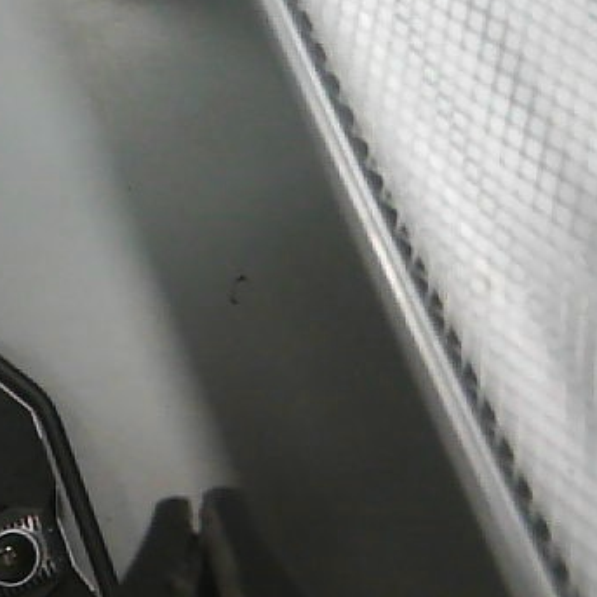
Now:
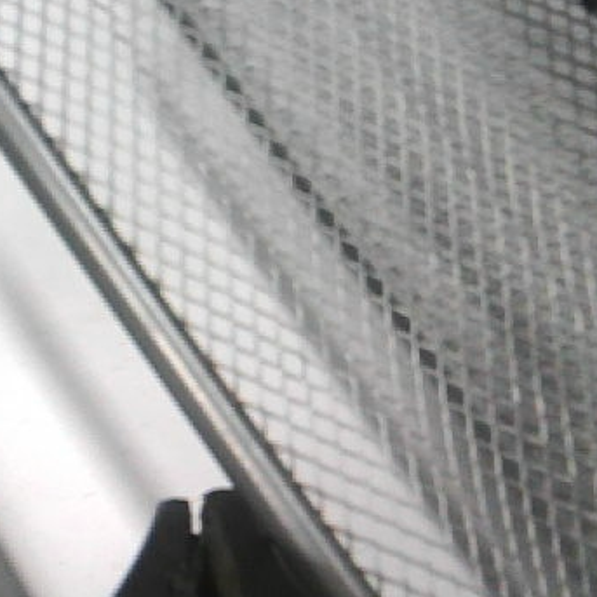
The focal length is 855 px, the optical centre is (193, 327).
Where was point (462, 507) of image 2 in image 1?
out of view
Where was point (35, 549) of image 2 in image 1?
[478, 327]
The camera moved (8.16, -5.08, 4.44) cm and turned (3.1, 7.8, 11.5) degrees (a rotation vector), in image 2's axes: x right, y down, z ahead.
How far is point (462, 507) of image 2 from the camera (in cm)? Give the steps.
Same point in image 1: out of view, so can't triangulate
Depth ~ 21.0 cm
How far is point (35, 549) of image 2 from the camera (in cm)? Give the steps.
Same point in image 1: (478, 327)
Lens distortion: small
Without the rotation = (478, 327) rotated by (-3.1, -7.8, -11.5) degrees = (353, 329)
Parallax in x = 353 - 35 = 318 px
Pixels from centre = 353 - 193 = 160 px
Depth = (focal length * move right - pixels from centre * move ahead) / parallax = (855 * 8.16 - 160 * 4.44) / 318 = (6976.8 - 710.4) / 318 = 6266.4 / 318 = 19.7 cm
